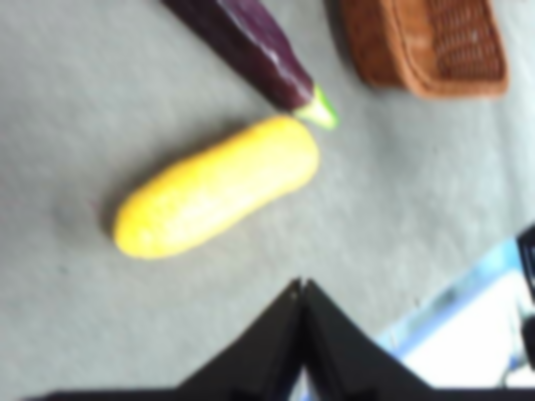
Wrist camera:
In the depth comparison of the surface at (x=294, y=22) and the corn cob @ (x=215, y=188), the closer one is the corn cob @ (x=215, y=188).
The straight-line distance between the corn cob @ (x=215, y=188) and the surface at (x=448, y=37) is 34.6 centimetres.
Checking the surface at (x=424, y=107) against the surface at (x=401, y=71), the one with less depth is the surface at (x=401, y=71).
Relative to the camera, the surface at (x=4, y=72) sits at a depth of 21.5 centimetres.
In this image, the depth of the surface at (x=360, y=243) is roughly 36.2 centimetres.
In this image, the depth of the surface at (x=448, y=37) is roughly 47.0 centimetres.
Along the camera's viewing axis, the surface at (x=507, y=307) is 51.4 centimetres out.
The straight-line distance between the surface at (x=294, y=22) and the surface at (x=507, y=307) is 38.4 centimetres.
